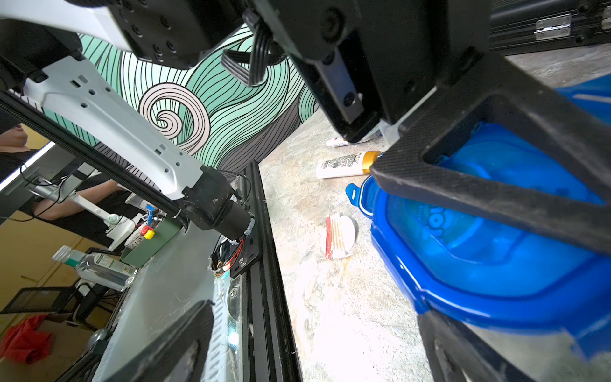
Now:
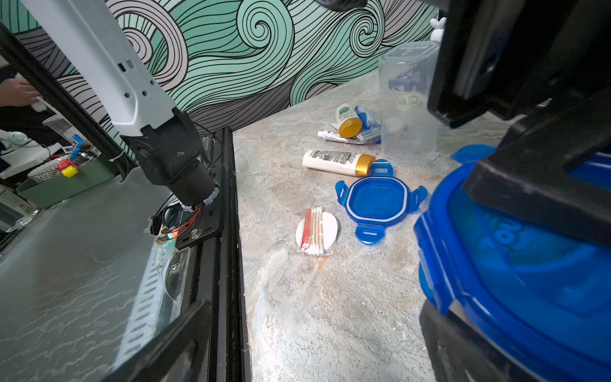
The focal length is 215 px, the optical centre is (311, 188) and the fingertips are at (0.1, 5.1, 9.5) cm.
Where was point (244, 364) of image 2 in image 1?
[298, 364]
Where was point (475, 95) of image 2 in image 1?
[356, 117]
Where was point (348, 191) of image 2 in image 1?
[359, 191]
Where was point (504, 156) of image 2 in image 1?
[384, 159]
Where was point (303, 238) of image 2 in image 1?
[327, 245]
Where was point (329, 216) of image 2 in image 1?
[346, 219]
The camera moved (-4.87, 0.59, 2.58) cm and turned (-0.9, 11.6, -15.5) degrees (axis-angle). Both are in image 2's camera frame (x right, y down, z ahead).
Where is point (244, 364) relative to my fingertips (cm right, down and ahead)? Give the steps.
Match in image 1: (298, 364)
Lens distortion: small, but non-square pixels can throw off triangulation
Depth ~ 20.2 cm
Right of the camera ~ -6.3 cm
Down from the camera ~ 15.4 cm
From the fingertips = (right, down, depth) - fingertips = (-6.3, 15.4, 20.2) - (0.1, 5.1, 9.5) = (-6.4, 10.3, 10.7) cm
Is that point where the fingertips would close? no
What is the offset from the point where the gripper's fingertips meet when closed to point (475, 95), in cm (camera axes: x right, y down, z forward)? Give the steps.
Match in image 1: (356, 117)
Lens distortion: small
With the camera's turn undone = (356, 117) rotated by (0.9, -11.6, 15.5) degrees = (330, 124)
Parallax in x = 330 - 475 = -145 px
Pixels from centre = 330 - 311 = 19 px
Depth = (focal length * move right - pixels from centre * move ahead) / parallax = (215 * (-4.87) - 19 * 2.58) / (-145) = (-1047.05 - 49.02) / (-145) = -1096.07 / (-145) = 7.6 cm
Right of the camera ~ 5.8 cm
Down from the camera ~ -3.1 cm
From the fingertips = (right, down, depth) - fingertips = (5.8, -3.1, 7.6) - (0.1, 5.1, 9.5) = (5.7, -8.2, -1.9) cm
Is that point where the fingertips would close? no
